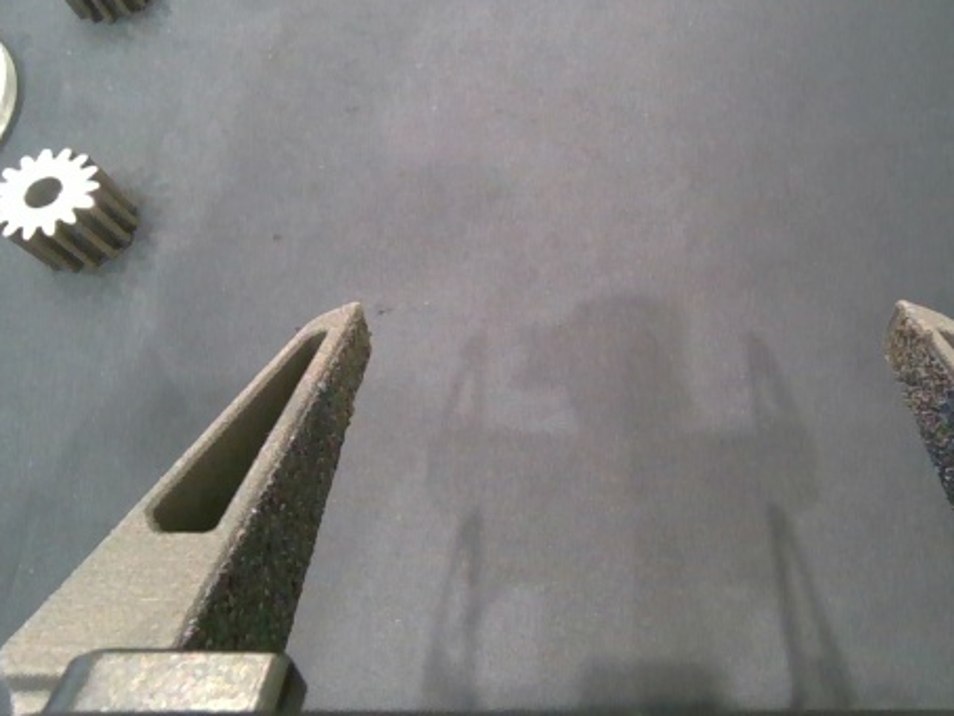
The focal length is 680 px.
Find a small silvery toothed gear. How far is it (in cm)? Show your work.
Pixel: (61, 208)
Endpoints: (24, 249), (102, 171)
Apparent size = √((102 - 24)² + (249 - 171)²) = 110 px
True size ≈ 4.0 cm
Distance from the camera = focal length × true size / apparent size = 680 × 4.0 / 110 = 24.7 cm
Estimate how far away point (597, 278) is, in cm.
26.1
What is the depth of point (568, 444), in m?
0.236
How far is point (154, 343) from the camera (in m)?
0.259
